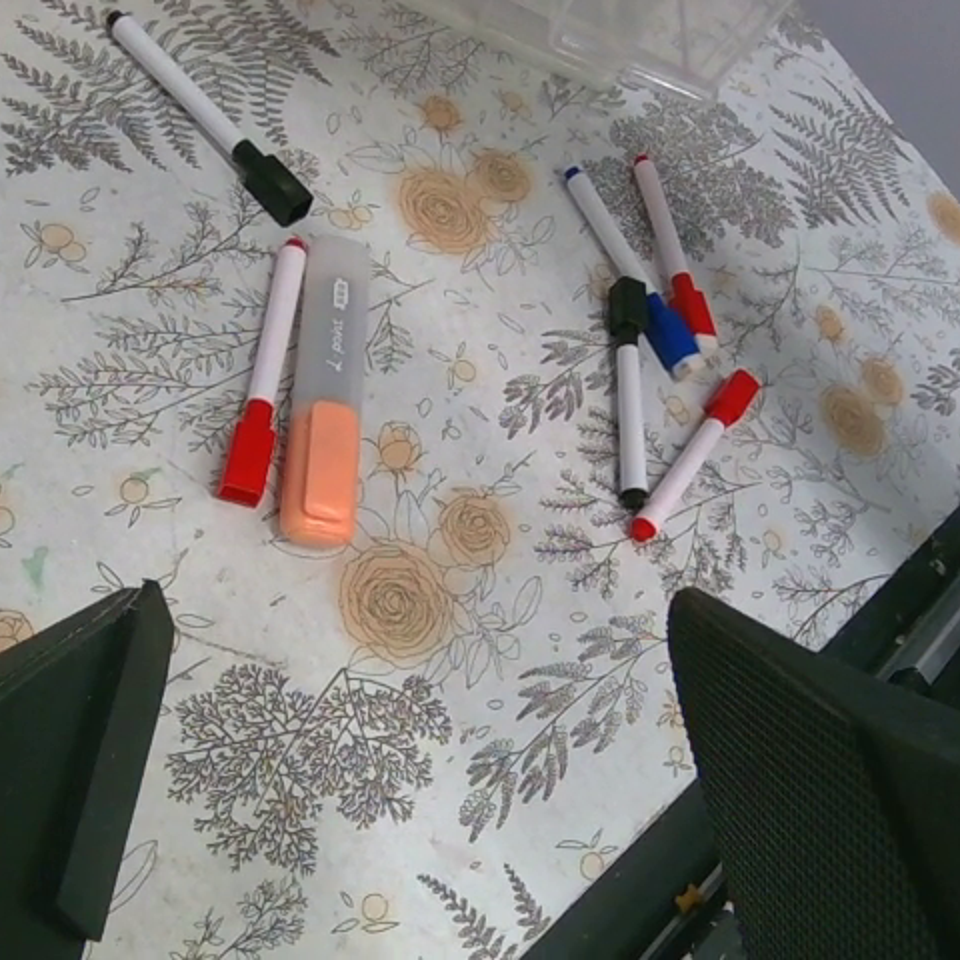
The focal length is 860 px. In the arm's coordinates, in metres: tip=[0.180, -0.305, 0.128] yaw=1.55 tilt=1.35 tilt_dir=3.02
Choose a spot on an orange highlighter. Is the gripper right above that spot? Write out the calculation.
Orange highlighter: at (319, 475)
Spot straight below the gripper: (253, 723)
Gap right in the image ~ 0.010 m
Gap up in the image ~ 0.073 m
Image right, in the arm's axes = (cos(yaw), sin(yaw)) = (cos(1.55), sin(1.55)) = (0.021, 1.000)
Image up, in the arm's axes = (-sin(yaw), cos(yaw)) = (-1.000, 0.021)
Move = gap right * image right + gap up * image up = 0.010 * (0.021, 1.000) + 0.073 * (-1.000, 0.021) = (-0.073, 0.012) m
Goal = tip + move = (0.180, -0.305) + (-0.073, 0.012) = (0.107, -0.293) m
Length of the move = sqrt((-0.073)**2 + 0.012**2) = 0.074 m
Lined up (within 0.02 m)? 0.074 >= 0.02, so no
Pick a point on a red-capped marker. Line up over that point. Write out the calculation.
Red-capped marker: at (737, 391)
Spot straight below the gripper: (253, 723)
Gap right in the image ~ 0.193 m
Gap up in the image ~ 0.153 m
Image right, in the arm's axes = (cos(yaw), sin(yaw)) = (cos(1.55), sin(1.55)) = (0.021, 1.000)
Image up, in the arm's axes = (-sin(yaw), cos(yaw)) = (-1.000, 0.021)
Move = gap right * image right + gap up * image up = 0.193 * (0.021, 1.000) + 0.153 * (-1.000, 0.021) = (-0.149, 0.196) m
Goal = tip + move = (0.180, -0.305) + (-0.149, 0.196) = (0.031, -0.109) m
Length of the move = sqrt((-0.149)**2 + 0.196**2) = 0.246 m
Lined up before moving (within 0.02 m)? 0.246 >= 0.02, so no
